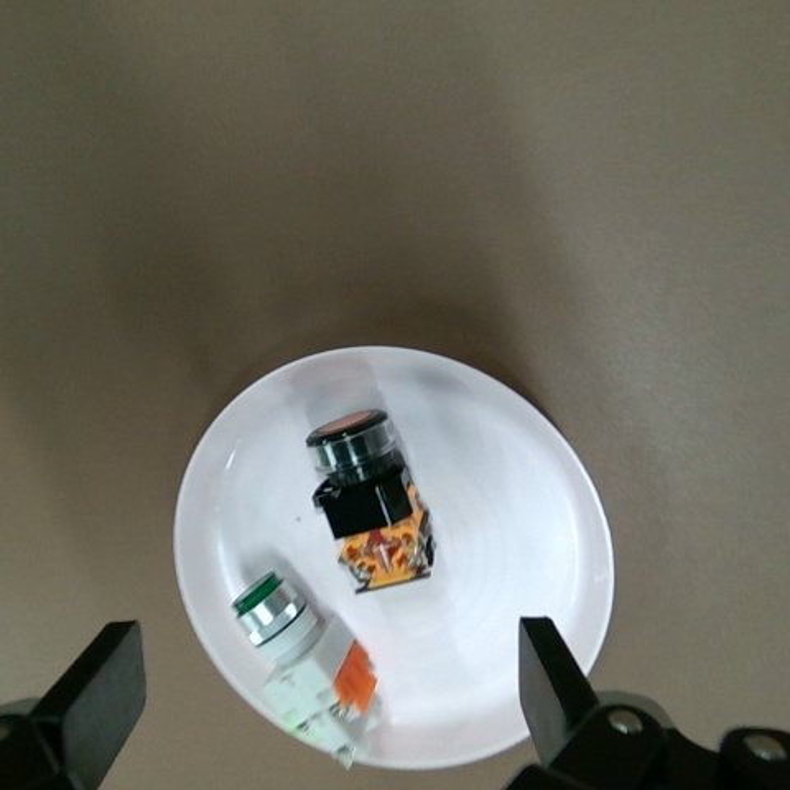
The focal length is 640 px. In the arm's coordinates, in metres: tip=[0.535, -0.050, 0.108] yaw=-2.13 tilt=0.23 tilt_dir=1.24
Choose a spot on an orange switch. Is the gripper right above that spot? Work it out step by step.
Orange switch: pixel (369, 502)
Going straight down, the gripper lands at: (392, 515)
Offset right in the image ≈ -0.008 m
Offset up in the image ≈ 0.004 m
Image right, in the arm's axes = (cos(yaw), sin(yaw)) = (cos(-2.13), sin(-2.13)) = (-0.531, -0.848)
Image up, in the arm's axes = (-sin(yaw), cos(yaw)) = (0.848, -0.531)
Move = offset right · image right + offset up · image up = -0.008 · (-0.531, -0.848) + 0.004 · (0.848, -0.531) = (0.008, 0.005) m
Target = tip + move = (0.535, -0.050) + (0.008, 0.005) = (0.543, -0.045) m
Distance to move = √(0.008² + 0.005²) = 0.009 m
Lined up (within 0.02 m)? 0.009 < 0.02, so yes
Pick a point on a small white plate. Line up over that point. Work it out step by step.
Small white plate: pixel (515, 543)
Going straight down, the gripper lands at: (392, 515)
Offset right in the image ≈ 0.047 m
Offset up in the image ≈ -0.019 m
Image right, in the arm's axes = (cos(yaw), sin(yaw)) = (cos(-2.13), sin(-2.13)) = (-0.531, -0.848)
Image up, in the arm's axes = (-sin(yaw), cos(yaw)) = (0.848, -0.531)
Move = offset right · image right + offset up · image up = 0.047 · (-0.531, -0.848) + (-0.019) · (0.848, -0.531) = (-0.041, -0.030) m
Target = tip + move = (0.535, -0.050) + (-0.041, -0.030) = (0.494, -0.080) m
Distance to move = √((-0.041)² + (-0.030)²) = 0.051 m
Lined up already (within 0.02 m)? 0.051 ≥ 0.02, so no
